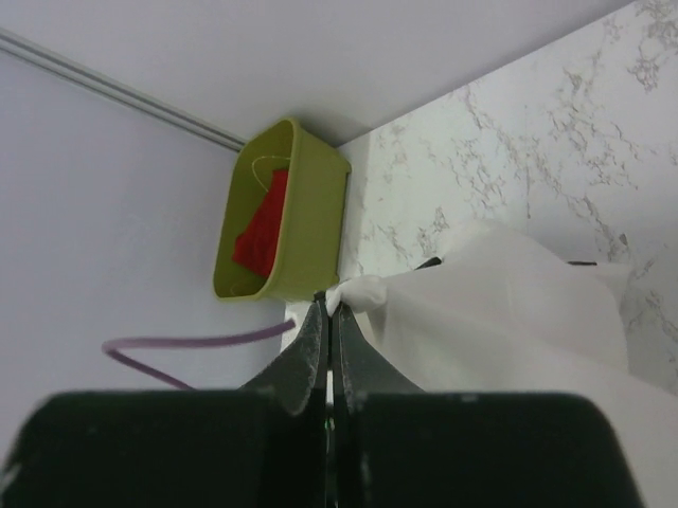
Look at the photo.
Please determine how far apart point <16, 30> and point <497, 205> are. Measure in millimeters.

Approx. 857 mm.

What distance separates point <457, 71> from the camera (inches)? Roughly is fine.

Approx. 28 in.

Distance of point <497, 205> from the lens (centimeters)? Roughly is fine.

Approx. 61 cm.

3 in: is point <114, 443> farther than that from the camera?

No.

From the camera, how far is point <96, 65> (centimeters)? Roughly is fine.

Approx. 77 cm.

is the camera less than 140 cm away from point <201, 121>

Yes.

